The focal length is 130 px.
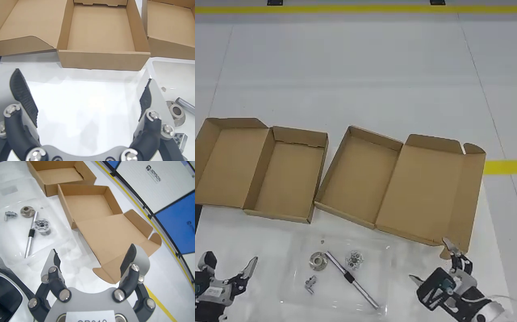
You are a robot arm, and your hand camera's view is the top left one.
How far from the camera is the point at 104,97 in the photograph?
31.0 cm

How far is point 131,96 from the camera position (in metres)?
0.320

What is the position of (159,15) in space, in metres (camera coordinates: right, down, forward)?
(0.227, -0.238, 0.491)

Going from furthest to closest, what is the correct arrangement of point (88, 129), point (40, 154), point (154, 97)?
point (88, 129)
point (154, 97)
point (40, 154)

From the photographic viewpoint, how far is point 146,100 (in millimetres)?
111

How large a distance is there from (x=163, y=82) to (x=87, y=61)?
0.198 metres

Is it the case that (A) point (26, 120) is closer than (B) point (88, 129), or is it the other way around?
(A) point (26, 120)

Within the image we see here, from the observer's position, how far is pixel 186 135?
0.277 m

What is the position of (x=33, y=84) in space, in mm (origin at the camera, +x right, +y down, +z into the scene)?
(-159, 9, 302)

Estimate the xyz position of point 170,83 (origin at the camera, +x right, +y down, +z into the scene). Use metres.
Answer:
(0.182, 0.007, 0.353)

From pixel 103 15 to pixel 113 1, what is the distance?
0.073 m

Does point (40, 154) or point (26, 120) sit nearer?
point (40, 154)

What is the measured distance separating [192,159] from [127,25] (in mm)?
386

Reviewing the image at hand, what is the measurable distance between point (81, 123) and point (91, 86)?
0.298 feet

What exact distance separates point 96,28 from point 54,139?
34.3 centimetres

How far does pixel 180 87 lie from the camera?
34.9 centimetres

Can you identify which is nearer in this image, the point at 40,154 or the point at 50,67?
the point at 40,154

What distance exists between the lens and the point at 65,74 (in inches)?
12.83

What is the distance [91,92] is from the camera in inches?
12.28

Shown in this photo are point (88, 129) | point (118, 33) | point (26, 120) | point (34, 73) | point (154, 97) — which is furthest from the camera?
point (118, 33)

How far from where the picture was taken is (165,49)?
0.351m

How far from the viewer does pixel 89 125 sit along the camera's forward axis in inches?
10.82

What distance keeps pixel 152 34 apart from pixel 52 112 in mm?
385
